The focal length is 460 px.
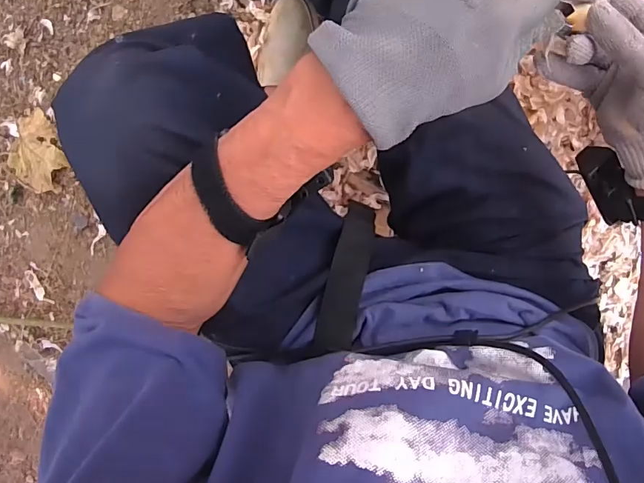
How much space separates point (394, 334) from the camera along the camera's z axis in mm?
379

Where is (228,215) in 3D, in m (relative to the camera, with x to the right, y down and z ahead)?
(-0.052, -0.014, 0.250)

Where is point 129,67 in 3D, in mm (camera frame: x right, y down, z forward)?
(-137, -114, 281)

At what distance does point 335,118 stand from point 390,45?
4.5cm

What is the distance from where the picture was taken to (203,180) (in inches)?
9.99

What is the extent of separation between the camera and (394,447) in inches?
8.44

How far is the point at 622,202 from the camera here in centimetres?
28.7

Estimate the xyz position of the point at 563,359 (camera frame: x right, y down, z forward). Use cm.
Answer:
(16.4, 8.8, 28.1)

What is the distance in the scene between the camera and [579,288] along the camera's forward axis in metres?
0.399

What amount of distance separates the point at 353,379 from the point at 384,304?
11.5 centimetres

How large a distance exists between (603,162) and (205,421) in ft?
1.097

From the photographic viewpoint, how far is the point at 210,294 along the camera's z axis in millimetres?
289

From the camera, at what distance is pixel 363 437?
0.219m

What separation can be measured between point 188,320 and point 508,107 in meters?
0.316

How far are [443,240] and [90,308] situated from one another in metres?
0.297

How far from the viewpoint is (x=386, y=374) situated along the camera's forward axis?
0.878 ft

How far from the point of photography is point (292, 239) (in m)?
0.405
